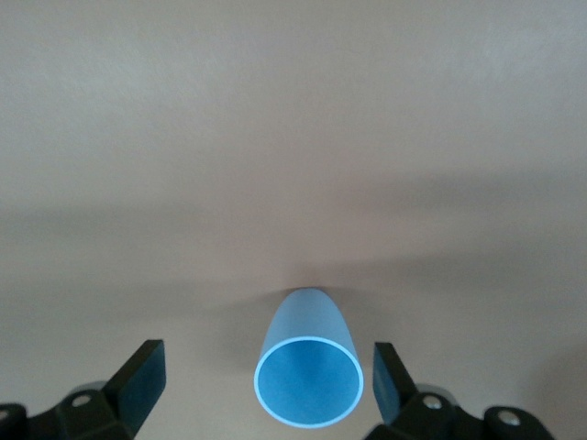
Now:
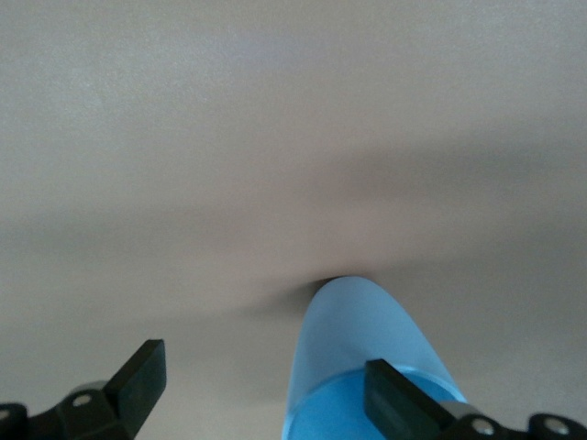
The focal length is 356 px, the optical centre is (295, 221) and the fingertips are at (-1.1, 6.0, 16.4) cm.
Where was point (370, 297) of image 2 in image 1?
[324, 305]
